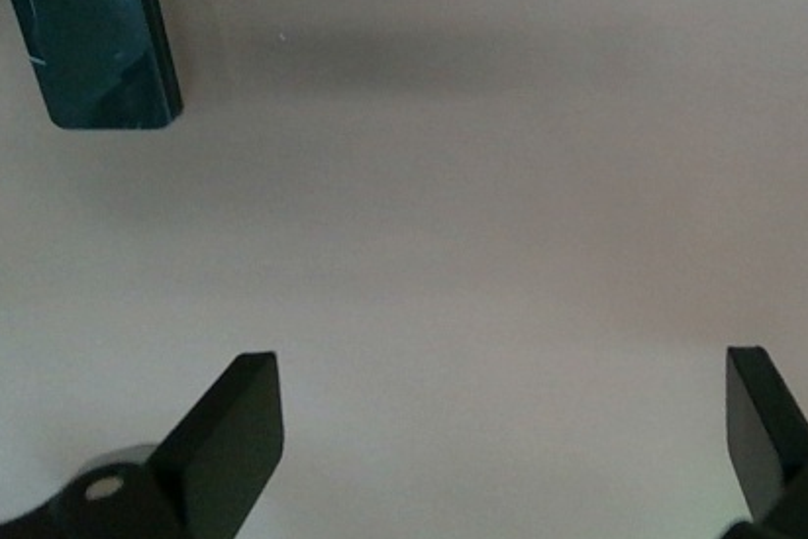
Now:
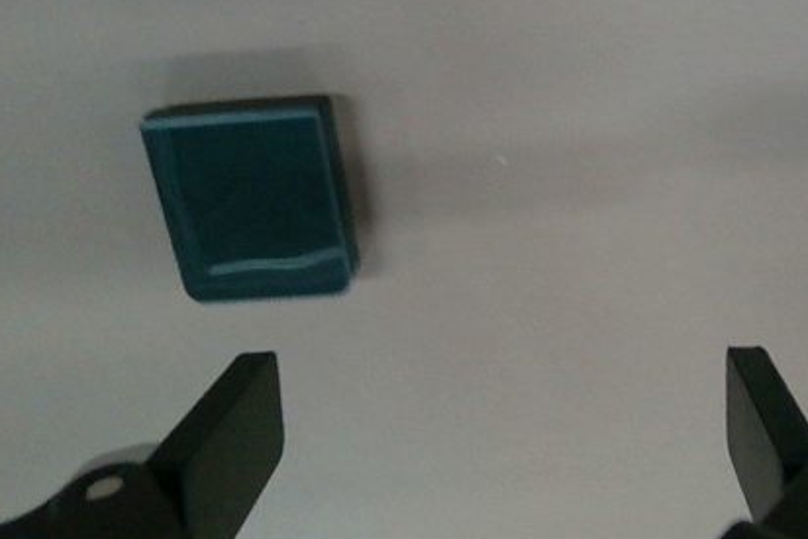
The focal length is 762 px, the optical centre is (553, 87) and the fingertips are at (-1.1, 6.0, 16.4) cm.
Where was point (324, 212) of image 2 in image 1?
[149, 68]
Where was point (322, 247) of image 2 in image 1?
[151, 99]
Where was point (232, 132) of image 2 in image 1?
[82, 2]
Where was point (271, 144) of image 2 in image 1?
[112, 15]
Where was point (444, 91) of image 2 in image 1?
out of view
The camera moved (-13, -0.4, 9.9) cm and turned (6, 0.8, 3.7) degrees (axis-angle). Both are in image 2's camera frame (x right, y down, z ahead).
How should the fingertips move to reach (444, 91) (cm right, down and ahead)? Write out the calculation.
Same point in image 1: out of view, so can't triangulate
Depth ≈ 29.7 cm
Right of the camera = (x − centre x) × depth ÷ focal length = (444 − 553) × 29.7 ÷ 762 = -4.2 cm
Down from the camera = (y − centre y) × depth ÷ focal length = (91 − 87) × 29.7 ÷ 762 = 0.2 cm
Offset = (right, down, depth) − fingertips = (-4.2, 0.2, 29.7) − (-1.1, 6.0, 16.4) = (-3.1, -5.8, 13.3) cm
Would the fingertips close on that exact spot? no
